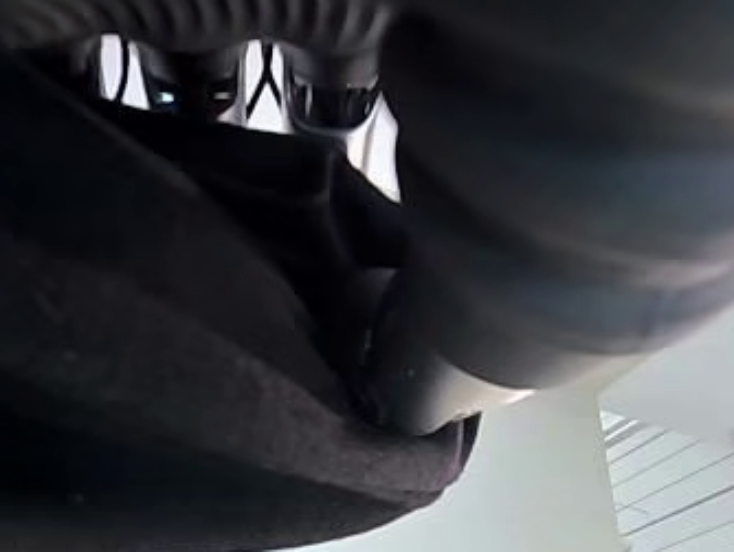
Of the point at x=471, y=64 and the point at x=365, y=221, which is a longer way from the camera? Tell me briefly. It would be the point at x=365, y=221.
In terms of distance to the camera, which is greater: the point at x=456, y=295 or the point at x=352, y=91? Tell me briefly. The point at x=352, y=91, by depth.
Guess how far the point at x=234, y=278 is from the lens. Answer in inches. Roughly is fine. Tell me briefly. Around 5 in.
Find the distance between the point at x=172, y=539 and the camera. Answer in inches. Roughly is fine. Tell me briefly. 5 in.
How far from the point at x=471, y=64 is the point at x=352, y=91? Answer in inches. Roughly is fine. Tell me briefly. Roughly 4 in.
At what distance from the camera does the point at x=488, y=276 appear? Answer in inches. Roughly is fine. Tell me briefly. The depth is 4 in.
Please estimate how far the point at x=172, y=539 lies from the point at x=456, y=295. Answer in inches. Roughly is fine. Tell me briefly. They're about 3 in apart.
